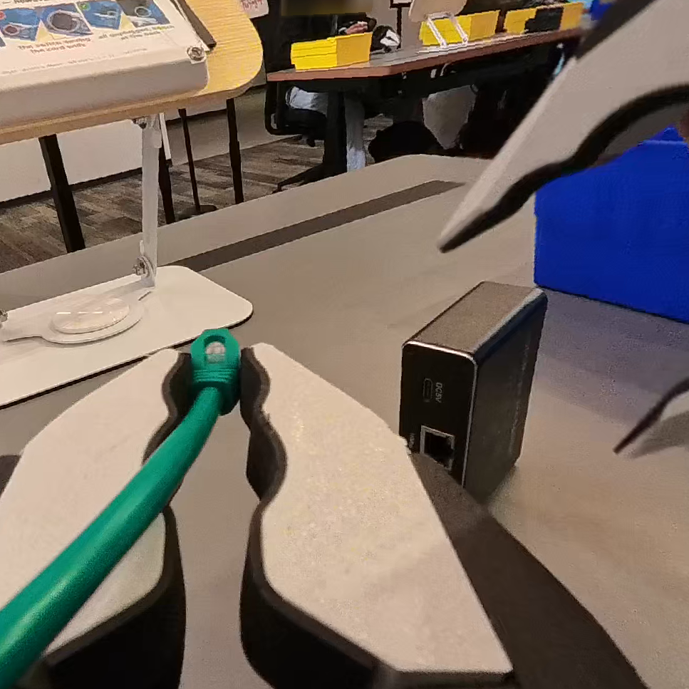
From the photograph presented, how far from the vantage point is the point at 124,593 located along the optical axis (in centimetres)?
6.4

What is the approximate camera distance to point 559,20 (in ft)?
9.828

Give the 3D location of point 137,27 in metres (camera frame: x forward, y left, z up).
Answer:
(0.384, 0.143, 0.210)

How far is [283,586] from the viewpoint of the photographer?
0.069 m

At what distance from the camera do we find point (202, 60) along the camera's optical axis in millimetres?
382

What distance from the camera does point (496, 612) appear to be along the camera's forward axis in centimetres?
7.2

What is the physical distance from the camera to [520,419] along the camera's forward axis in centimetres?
26.3

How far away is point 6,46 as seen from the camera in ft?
1.082

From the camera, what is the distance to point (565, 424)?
31.3 centimetres

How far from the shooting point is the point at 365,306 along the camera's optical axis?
44.9 cm
